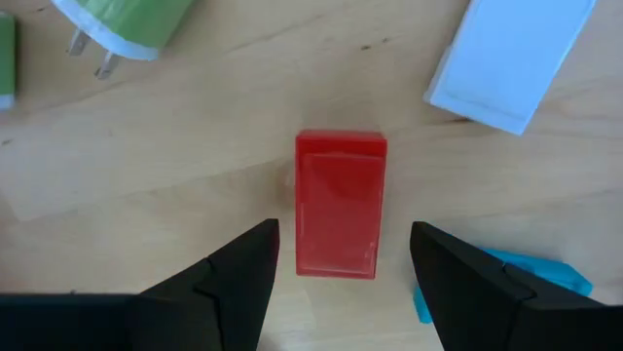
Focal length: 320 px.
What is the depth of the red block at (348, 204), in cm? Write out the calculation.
Actual size: about 3.1 cm
Opposite edges: (295, 203), (381, 205)
Apparent size = sqrt((381 - 295)^2 + (205 - 203)^2) = 86 px
Distance from the camera = focal length * actual size / apparent size = 320 * 3.1 / 86 = 11.5 cm
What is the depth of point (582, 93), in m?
0.119
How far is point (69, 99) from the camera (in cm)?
13.8
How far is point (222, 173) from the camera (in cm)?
14.3
